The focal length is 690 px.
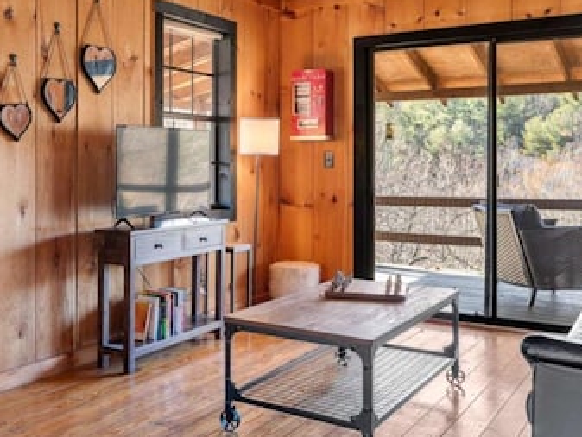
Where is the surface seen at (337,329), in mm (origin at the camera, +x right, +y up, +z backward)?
(186, -461, -2964)

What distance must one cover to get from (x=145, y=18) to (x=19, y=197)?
5.18 feet

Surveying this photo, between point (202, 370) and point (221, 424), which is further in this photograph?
point (202, 370)

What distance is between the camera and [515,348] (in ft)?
15.8

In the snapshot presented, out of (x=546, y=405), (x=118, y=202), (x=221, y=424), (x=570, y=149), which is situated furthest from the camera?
(x=570, y=149)

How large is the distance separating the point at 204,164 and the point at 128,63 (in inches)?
33.1

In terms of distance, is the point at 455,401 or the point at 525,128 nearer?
the point at 455,401

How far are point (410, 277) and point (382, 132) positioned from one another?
1197mm

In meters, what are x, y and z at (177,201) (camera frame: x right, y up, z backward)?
(-0.73, 0.11, -4.33)

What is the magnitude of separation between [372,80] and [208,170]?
1848 mm

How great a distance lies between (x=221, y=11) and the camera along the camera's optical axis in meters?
5.22

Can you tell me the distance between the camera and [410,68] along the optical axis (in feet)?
18.5

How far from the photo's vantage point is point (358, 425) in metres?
2.88

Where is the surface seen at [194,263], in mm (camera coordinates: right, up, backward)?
(-661, -304, -4632)

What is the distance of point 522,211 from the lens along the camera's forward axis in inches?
208

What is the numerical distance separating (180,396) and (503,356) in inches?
84.1

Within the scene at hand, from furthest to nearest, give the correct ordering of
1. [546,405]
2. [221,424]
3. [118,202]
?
1. [118,202]
2. [221,424]
3. [546,405]

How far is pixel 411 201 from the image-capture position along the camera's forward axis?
5.70m

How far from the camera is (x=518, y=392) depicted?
3862 mm

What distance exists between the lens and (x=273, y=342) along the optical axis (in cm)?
473

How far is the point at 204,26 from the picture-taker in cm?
499

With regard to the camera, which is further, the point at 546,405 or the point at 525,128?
the point at 525,128

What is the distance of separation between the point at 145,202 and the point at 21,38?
3.94 ft
